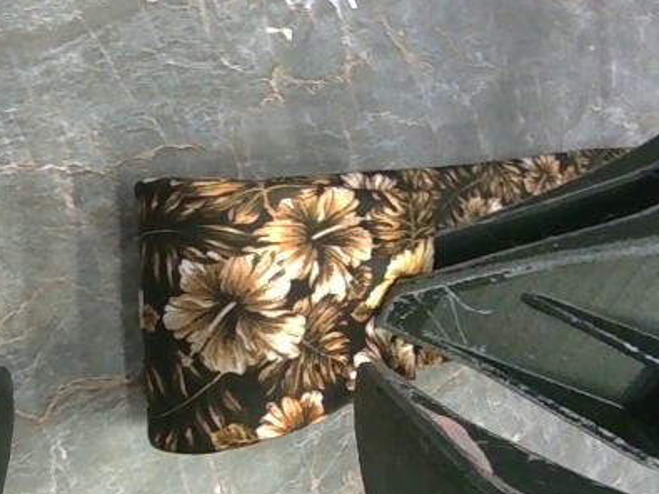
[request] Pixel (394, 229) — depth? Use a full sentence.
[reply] The z-distance from the camera to pixel (394, 229) is 0.180 meters.
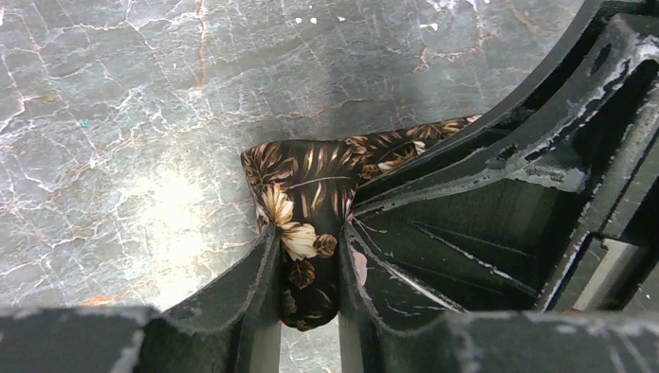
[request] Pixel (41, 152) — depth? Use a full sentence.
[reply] The z-distance from the camera to pixel (41, 152) is 0.176 meters.
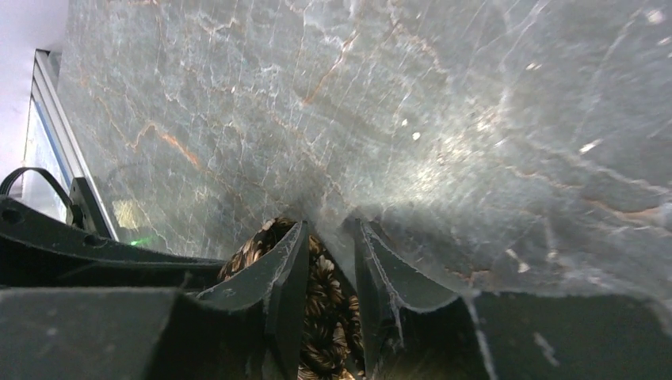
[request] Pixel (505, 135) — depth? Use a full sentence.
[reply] The z-distance from the camera to pixel (505, 135) is 0.115 meters.
